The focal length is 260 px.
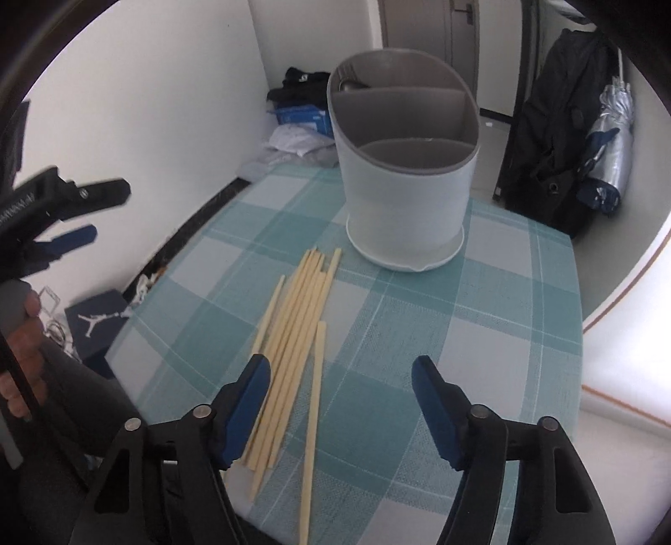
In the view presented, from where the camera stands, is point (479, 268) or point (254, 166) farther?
point (254, 166)

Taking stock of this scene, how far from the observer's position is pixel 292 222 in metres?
0.28

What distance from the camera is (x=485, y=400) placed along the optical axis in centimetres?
15.1

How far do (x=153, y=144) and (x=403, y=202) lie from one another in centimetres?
102.7

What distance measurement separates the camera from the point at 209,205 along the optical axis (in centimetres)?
101.5

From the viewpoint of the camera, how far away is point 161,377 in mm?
184

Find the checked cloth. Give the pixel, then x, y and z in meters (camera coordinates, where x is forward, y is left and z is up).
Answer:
[482,319], at (0.190, -0.115, -0.023)

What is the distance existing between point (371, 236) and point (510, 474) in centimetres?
21.4

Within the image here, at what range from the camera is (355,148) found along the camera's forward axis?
14.6cm

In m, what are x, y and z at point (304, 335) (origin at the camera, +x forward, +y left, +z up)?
(0.198, 0.030, -0.034)

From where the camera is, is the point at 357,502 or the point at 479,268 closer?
the point at 357,502

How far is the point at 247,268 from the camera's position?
0.820 ft

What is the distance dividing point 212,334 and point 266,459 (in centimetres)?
11.9

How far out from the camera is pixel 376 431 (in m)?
0.15

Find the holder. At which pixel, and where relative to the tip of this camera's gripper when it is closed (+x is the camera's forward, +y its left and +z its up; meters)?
(405, 168), offset (0.020, -0.039, 0.116)

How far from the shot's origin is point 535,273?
207 mm

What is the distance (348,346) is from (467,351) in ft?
0.30

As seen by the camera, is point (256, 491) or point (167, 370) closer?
point (256, 491)

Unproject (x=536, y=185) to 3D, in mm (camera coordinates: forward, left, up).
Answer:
(298, -306, 167)

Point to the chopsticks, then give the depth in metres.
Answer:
(289, 340), 0.196 metres
